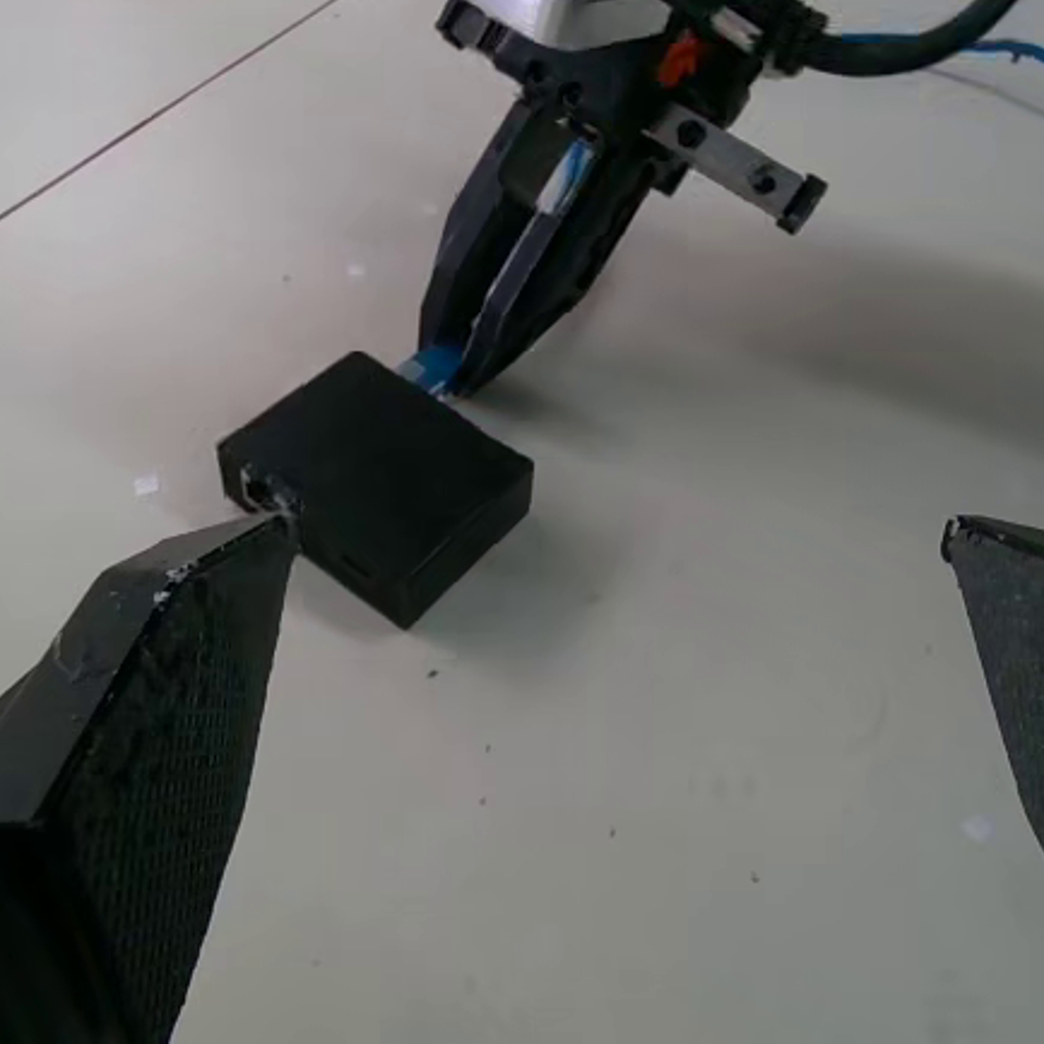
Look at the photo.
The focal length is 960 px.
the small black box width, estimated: 6 centimeters
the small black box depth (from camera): 20 centimeters
